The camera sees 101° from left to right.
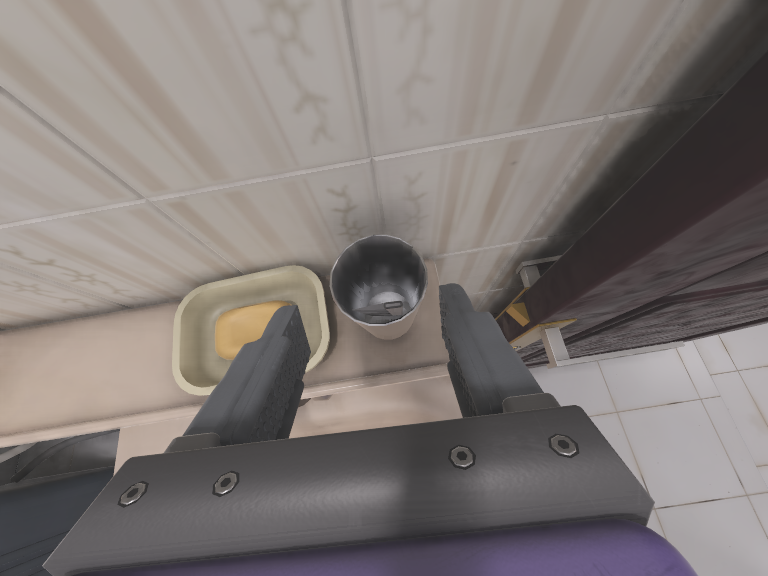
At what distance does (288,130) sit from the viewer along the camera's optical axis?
0.172 meters

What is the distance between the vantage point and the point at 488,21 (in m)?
0.136

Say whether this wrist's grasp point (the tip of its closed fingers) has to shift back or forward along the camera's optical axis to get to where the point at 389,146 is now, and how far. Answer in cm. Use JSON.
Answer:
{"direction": "forward", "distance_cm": 4.1}

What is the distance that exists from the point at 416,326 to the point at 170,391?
0.253 m

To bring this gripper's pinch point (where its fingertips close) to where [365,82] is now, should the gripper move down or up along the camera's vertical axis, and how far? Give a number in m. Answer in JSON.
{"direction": "up", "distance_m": 0.116}

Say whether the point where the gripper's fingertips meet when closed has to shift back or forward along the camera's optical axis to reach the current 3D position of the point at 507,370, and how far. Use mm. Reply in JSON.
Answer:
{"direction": "back", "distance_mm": 66}

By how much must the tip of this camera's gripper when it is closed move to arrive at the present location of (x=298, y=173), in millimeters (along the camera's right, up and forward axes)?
(-50, 90, 51)

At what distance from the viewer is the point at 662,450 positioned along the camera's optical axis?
1089 mm

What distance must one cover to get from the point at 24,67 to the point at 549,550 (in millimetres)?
225

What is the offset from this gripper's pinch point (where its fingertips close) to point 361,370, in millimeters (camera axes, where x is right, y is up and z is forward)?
(-16, -64, 151)

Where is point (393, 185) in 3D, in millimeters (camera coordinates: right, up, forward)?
(7, 74, 228)

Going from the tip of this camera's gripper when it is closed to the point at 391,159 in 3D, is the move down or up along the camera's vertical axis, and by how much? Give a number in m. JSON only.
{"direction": "up", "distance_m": 0.099}

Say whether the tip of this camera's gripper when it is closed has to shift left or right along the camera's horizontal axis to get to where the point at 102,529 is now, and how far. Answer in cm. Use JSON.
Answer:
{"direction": "left", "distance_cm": 4.2}

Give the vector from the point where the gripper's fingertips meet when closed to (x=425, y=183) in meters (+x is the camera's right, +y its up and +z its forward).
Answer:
(0.036, 0.092, 0.078)

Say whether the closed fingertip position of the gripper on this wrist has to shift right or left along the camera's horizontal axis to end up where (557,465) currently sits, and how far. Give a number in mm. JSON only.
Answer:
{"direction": "right", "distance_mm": 35}

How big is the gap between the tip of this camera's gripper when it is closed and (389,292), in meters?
0.174

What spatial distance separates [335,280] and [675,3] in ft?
0.748

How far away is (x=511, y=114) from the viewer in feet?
0.605

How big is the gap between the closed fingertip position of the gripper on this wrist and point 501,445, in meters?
0.101

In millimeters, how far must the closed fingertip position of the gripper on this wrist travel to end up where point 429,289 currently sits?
183
